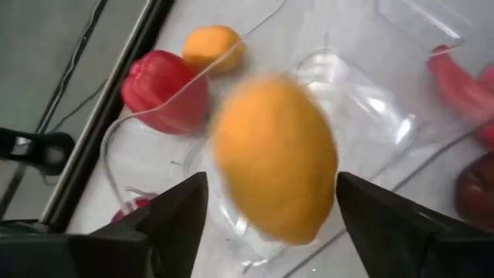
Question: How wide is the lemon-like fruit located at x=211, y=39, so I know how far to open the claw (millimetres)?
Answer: 45 millimetres

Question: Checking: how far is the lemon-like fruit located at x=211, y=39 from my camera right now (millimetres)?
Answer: 276 millimetres

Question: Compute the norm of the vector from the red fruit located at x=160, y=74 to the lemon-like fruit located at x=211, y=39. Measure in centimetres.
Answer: 8 centimetres

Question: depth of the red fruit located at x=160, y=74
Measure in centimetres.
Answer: 24 centimetres

